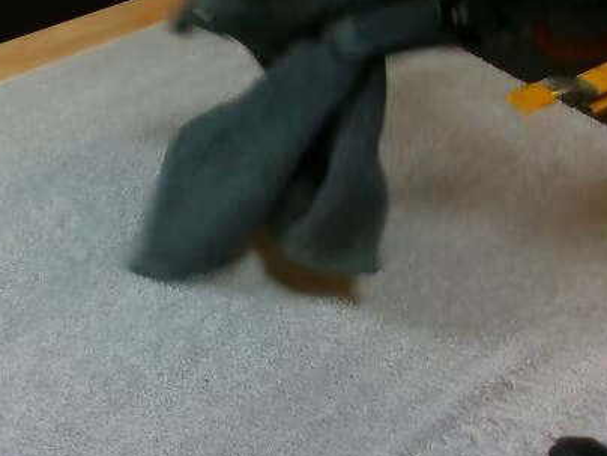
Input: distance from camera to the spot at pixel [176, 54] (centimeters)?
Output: 78.8
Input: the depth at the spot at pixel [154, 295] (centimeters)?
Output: 56.6
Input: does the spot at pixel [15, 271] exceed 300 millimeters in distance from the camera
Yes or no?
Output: yes
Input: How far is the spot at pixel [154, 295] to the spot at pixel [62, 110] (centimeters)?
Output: 21.4
